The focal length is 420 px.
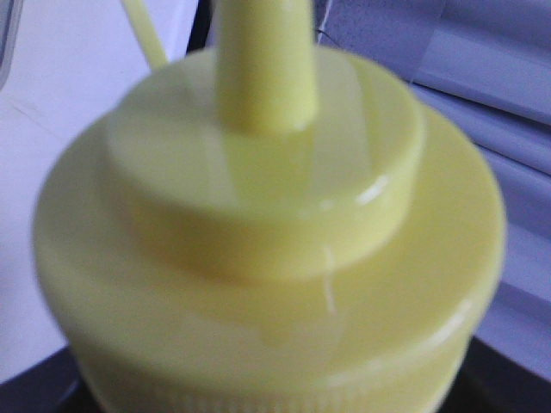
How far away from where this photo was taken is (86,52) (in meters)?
0.240

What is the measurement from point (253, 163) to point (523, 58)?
0.946 m

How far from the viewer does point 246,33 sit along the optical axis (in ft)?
0.141

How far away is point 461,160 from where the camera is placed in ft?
0.279

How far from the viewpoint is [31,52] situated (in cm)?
20.9

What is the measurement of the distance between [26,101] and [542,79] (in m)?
0.876

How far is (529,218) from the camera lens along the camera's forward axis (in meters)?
0.781

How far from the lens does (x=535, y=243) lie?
772mm

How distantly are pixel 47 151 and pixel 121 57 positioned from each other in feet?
0.240

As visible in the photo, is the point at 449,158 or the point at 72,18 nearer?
the point at 449,158

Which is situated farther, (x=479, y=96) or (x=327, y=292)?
(x=479, y=96)

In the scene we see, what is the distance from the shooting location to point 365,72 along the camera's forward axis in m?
0.082

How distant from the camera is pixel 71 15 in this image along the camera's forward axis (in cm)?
22.2

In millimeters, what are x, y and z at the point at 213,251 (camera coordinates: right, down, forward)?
(-5, 5, 39)

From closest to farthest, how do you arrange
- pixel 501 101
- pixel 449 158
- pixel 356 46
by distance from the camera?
pixel 449 158, pixel 356 46, pixel 501 101

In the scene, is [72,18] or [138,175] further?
[72,18]

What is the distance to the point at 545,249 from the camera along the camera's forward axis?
2.514ft

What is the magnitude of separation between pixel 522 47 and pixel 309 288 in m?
0.976

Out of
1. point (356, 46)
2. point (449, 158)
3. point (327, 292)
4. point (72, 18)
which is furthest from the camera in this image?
point (356, 46)

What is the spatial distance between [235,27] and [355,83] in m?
0.034

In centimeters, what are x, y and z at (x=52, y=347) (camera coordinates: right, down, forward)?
(-16.4, 11.3, 32.0)

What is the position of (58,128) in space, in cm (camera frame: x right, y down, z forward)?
(-12.2, -3.9, 24.3)

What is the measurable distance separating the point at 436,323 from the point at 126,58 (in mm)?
272
